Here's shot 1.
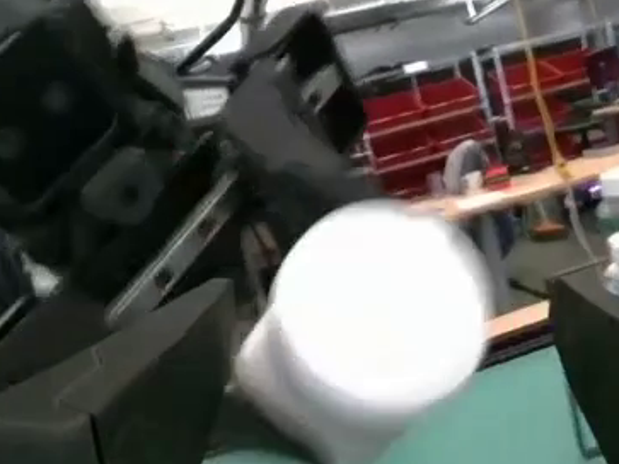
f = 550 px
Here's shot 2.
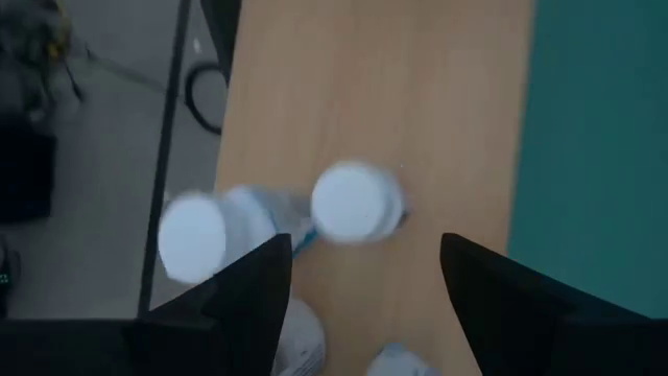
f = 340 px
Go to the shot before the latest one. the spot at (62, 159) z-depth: 0.17 m
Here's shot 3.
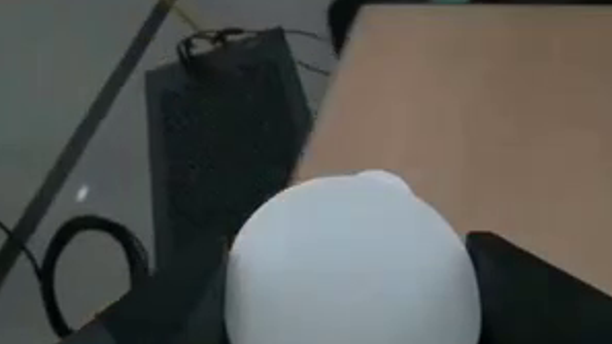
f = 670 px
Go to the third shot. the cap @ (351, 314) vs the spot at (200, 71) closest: the cap @ (351, 314)
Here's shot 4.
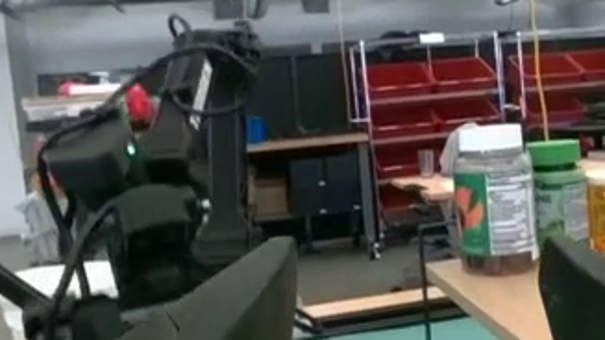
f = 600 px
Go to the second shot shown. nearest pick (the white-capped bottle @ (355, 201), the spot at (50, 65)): the white-capped bottle @ (355, 201)
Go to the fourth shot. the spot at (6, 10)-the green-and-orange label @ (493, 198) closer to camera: the green-and-orange label @ (493, 198)
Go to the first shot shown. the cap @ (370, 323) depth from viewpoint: 0.10 m
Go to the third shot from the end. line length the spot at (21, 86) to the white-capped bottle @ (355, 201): 2.77 m
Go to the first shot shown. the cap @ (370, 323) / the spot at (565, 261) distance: 3.94 m
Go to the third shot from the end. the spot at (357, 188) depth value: 0.15 m
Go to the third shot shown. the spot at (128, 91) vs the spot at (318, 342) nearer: the spot at (318, 342)
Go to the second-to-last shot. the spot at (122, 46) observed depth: 2.18 m
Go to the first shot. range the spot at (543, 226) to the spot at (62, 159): 4.31 m
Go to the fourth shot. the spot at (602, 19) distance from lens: 4.98 m
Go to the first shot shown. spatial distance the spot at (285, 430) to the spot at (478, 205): 2.57 m
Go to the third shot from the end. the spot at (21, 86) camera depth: 2.03 m
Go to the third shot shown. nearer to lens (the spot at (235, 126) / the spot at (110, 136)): the spot at (235, 126)
